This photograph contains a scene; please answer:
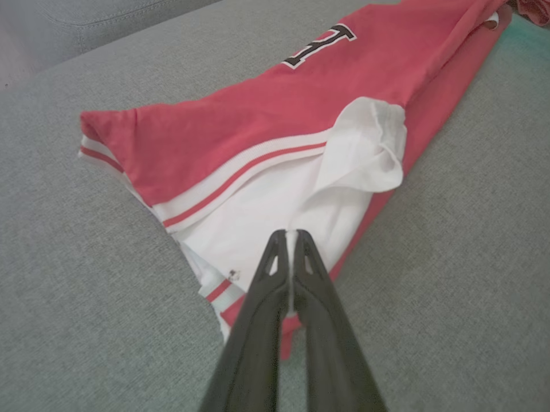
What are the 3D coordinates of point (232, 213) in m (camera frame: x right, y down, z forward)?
(-0.023, 0.004, 0.150)

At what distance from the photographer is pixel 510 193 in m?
0.19

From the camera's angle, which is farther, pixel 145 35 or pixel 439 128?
pixel 145 35

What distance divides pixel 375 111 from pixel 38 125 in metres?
0.25

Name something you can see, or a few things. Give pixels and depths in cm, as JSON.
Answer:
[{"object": "garment", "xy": [244, 131], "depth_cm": 17.7}]

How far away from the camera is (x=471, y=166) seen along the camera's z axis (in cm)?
19.5

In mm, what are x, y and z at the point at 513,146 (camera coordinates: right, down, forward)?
(188, -48, 207)

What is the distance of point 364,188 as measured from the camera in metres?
0.12

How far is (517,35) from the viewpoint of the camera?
0.29 m

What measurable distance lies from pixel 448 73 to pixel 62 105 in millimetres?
320

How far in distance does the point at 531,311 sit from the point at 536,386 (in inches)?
1.65

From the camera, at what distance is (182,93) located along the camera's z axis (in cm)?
22.8

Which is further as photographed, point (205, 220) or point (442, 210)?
point (442, 210)

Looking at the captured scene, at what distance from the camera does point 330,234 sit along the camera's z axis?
11.0 centimetres

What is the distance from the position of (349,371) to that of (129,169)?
0.14 metres

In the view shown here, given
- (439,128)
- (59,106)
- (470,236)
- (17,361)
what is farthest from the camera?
(59,106)

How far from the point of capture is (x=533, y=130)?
21.8cm

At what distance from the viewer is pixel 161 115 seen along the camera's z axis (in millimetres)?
160
